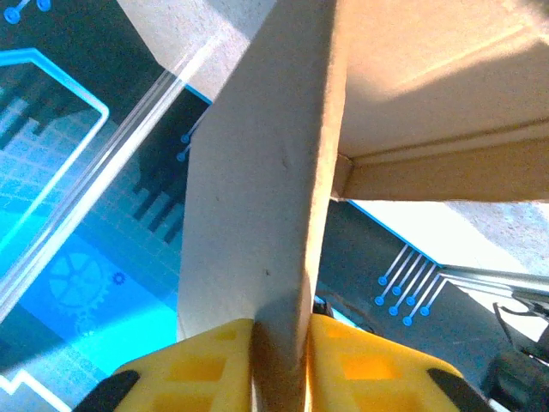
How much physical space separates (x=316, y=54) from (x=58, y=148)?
683 mm

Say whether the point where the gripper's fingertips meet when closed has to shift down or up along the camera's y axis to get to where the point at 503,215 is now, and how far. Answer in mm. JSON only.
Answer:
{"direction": "up", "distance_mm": 28}

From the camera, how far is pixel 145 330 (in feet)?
2.354

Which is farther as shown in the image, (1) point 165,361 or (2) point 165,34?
(2) point 165,34

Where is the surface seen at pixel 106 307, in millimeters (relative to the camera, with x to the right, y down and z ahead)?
(-366, 213, 723)

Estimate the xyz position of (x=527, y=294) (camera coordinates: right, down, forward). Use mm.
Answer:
(362, 122, 477)

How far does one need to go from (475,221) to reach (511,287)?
0.650 feet

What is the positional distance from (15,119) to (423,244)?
2.313 feet

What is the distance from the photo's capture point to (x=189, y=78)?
0.649 meters

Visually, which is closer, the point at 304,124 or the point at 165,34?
the point at 304,124

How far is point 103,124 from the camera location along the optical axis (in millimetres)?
680

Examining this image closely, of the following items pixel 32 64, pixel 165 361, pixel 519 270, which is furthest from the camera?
pixel 32 64

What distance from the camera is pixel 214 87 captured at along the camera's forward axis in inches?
23.54

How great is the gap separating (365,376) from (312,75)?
0.068 metres

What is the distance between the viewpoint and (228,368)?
0.065 metres

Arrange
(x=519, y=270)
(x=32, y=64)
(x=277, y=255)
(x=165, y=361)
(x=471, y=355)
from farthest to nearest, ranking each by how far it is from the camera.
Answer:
(x=471, y=355), (x=32, y=64), (x=519, y=270), (x=277, y=255), (x=165, y=361)

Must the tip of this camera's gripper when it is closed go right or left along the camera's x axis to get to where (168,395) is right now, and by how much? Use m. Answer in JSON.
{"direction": "left", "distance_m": 0.020}

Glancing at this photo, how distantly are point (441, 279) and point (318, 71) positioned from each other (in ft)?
2.527

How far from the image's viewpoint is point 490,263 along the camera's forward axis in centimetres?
47.5

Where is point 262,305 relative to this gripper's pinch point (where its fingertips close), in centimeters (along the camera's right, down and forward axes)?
(-0.5, -0.7, 0.2)

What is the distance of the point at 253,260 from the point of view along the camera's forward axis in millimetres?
105

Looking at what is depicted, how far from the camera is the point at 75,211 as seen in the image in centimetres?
72.3

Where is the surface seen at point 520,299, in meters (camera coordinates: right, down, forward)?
(0.367, 0.136, 0.499)

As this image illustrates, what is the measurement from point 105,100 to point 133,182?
18.6 cm

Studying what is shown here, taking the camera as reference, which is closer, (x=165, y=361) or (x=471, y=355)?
(x=165, y=361)

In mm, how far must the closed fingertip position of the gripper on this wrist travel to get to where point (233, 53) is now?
394

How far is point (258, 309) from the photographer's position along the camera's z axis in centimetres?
9.8
